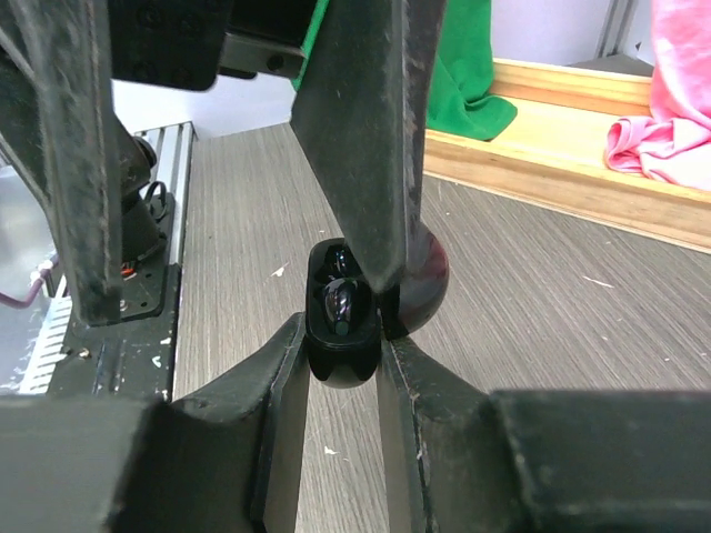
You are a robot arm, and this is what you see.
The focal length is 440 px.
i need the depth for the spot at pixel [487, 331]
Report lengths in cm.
36 centimeters

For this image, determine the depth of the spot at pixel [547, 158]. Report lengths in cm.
43 centimeters

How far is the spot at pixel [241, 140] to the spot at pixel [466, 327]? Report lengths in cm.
44 centimeters

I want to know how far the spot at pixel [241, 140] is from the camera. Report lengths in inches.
25 inches

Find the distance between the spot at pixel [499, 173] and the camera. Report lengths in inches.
18 inches

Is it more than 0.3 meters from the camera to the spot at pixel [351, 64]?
No

